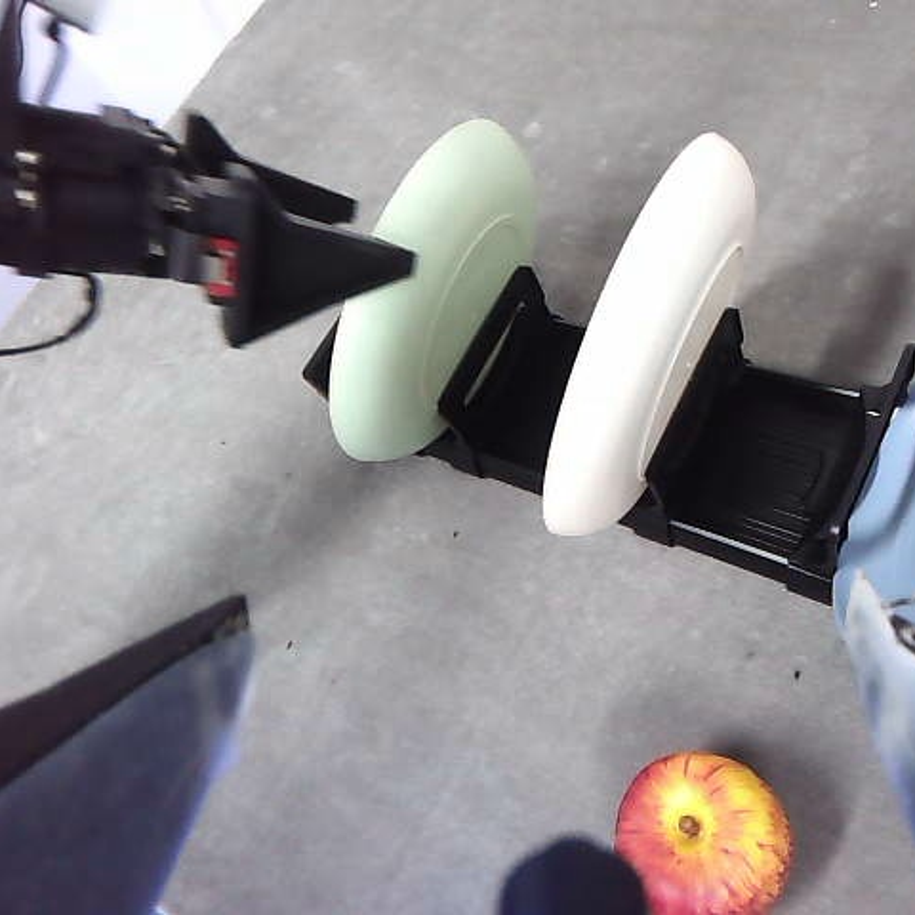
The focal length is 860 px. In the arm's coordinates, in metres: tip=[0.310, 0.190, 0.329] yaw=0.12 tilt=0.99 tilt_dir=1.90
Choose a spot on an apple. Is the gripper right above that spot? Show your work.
Apple: pixel (706, 833)
Going straight down, the gripper lands at: (748, 870)
Error right in the image: about -0.014 m
Error up in the image: about 0.014 m
Image right, in the arm's axes = (cos(yaw), sin(yaw)) = (cos(0.12), sin(0.12)) = (0.993, 0.120)
Image up, in the arm's axes = (-sin(yaw), cos(yaw)) = (-0.120, 0.993)
Move = error right * image right + error up * image up = -0.014 * (0.993, 0.120) + 0.014 * (-0.120, 0.993) = (-0.016, 0.012) m
New position = tip + move = (0.310, 0.190) + (-0.016, 0.012) = (0.294, 0.202) m
Distance to move = sqrt((-0.016)^2 + 0.012^2) = 0.02000 m
Lined up (within 0.02 m)? 0.02000 >= 0.02, so no
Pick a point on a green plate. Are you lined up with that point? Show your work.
Green plate: pixel (439, 286)
Going straight down, the gripper lands at: (748, 870)
Error right in the image: about -0.109 m
Error up in the image: about 0.247 m
Image right, in the arm's axes = (cos(yaw), sin(yaw)) = (cos(0.12), sin(0.12)) = (0.993, 0.120)
Image up, in the arm's axes = (-sin(yaw), cos(yaw)) = (-0.120, 0.993)
Move = error right * image right + error up * image up = -0.109 * (0.993, 0.120) + 0.247 * (-0.120, 0.993) = (-0.138, 0.232) m
New position = tip + move = (0.310, 0.190) + (-0.138, 0.232) = (0.172, 0.422) m
Distance to move = sqrt((-0.138)^2 + 0.232^2) = 0.270 m
Lined up (within 0.02 m)? 0.270 >= 0.02, so no
